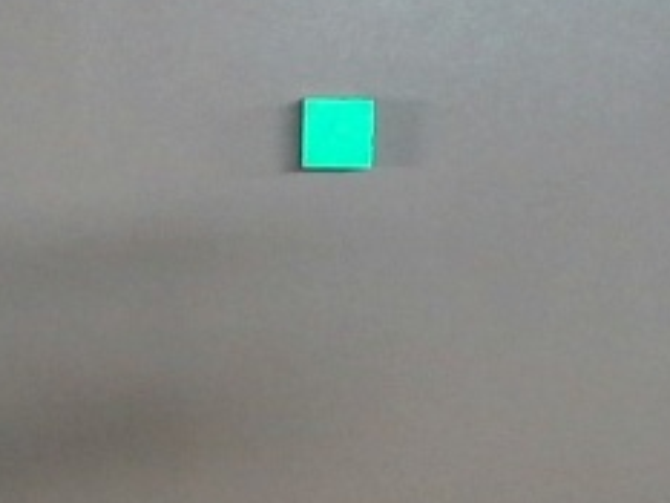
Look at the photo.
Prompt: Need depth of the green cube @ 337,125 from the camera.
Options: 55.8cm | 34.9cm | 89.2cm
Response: 55.8cm

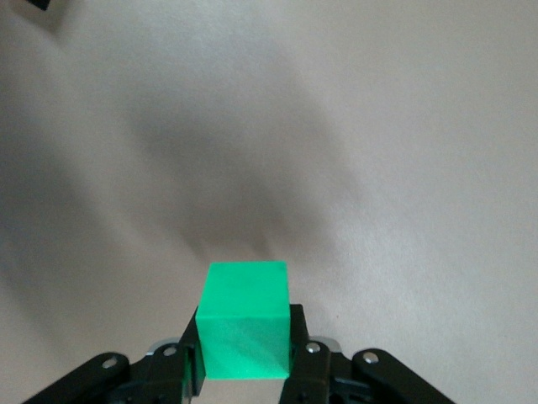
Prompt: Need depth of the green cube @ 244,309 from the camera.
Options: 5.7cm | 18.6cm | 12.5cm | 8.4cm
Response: 12.5cm

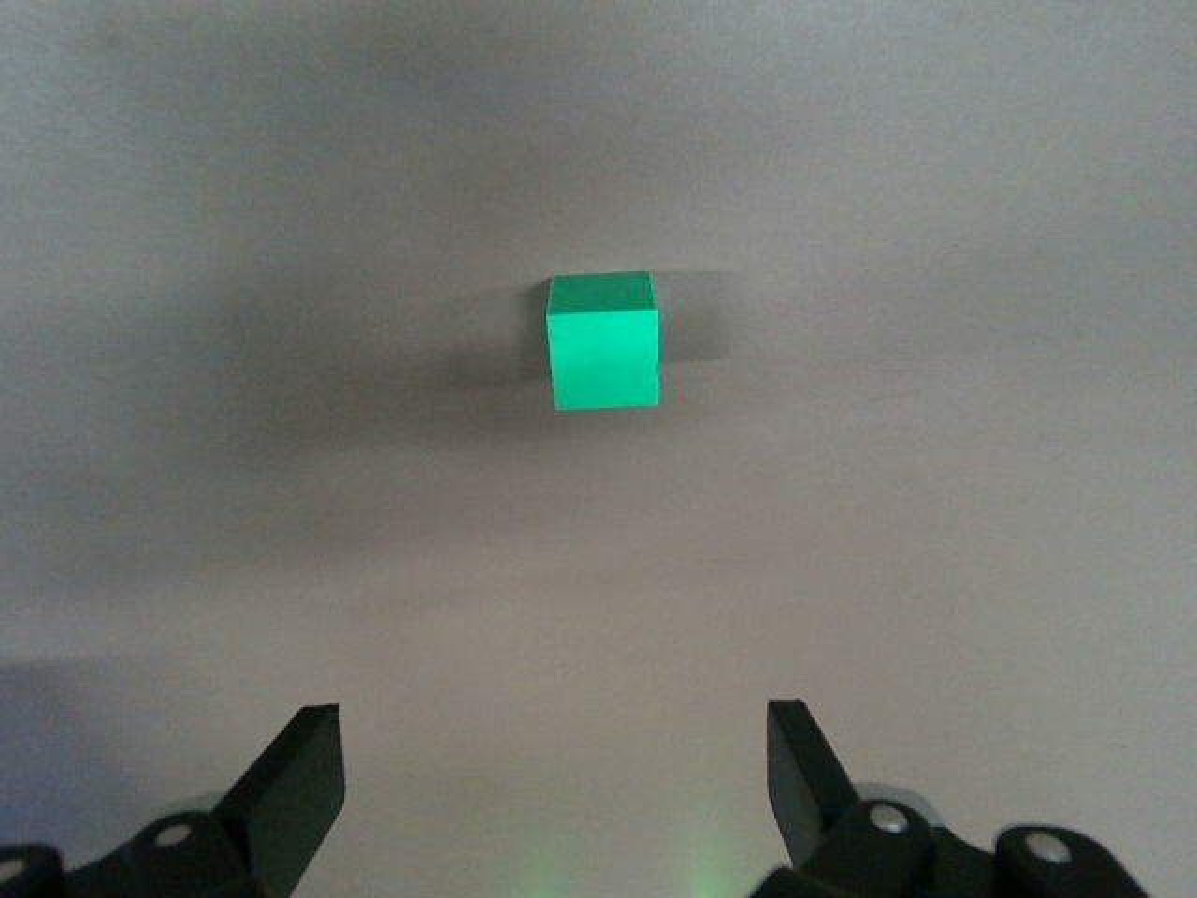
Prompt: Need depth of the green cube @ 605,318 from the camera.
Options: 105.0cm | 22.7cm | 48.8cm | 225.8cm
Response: 22.7cm

